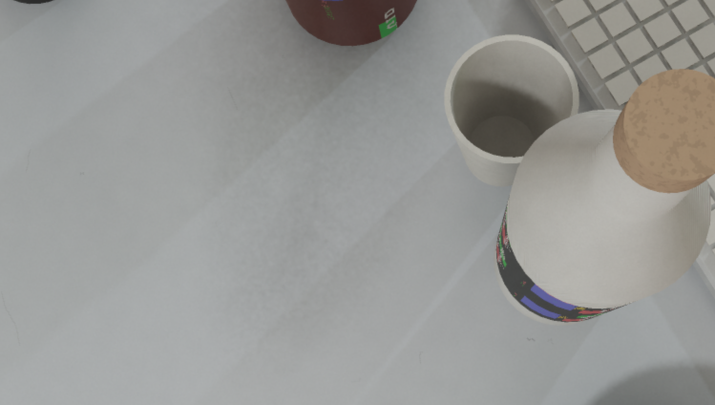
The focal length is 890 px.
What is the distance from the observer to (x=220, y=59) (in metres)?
0.57

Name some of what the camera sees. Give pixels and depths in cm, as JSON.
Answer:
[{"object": "bottle", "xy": [616, 200], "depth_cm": 27.3}, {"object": "cup", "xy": [507, 102], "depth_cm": 51.9}]

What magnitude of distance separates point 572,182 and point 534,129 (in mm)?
230

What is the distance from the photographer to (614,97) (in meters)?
0.52

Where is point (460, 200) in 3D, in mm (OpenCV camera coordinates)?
(62, -1, 537)

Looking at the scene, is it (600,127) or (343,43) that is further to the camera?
(343,43)

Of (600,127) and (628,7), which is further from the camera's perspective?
(628,7)

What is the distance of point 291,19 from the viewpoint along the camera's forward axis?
0.57 m

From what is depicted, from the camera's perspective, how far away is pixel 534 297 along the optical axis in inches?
16.41

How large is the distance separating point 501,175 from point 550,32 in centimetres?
11.2

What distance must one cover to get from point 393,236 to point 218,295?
11.3 centimetres

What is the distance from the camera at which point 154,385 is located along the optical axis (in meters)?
0.54

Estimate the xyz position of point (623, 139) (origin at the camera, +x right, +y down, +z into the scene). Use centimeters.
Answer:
(7.0, -1.7, 23.4)

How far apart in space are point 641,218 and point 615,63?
0.873 feet

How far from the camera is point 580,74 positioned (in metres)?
0.53

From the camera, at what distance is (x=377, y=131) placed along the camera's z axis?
0.55 meters

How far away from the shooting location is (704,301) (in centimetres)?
51.0
